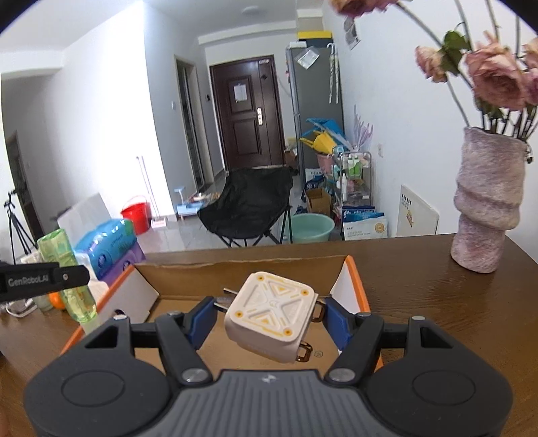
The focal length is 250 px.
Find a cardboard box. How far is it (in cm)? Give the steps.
Pixel: (318, 199)
Edges: (306, 202), (331, 202)
Span in the image = 331 - 306 = 25 px
True span ≈ 21.4 cm
Distance from the camera = focal length · true span / span in the image = 250 · 21.4 / 25 = 214.0 cm
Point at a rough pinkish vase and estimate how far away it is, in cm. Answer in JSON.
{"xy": [479, 192], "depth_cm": 27.7}
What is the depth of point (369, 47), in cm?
123.3
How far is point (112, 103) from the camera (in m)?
2.045
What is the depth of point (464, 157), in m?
0.297
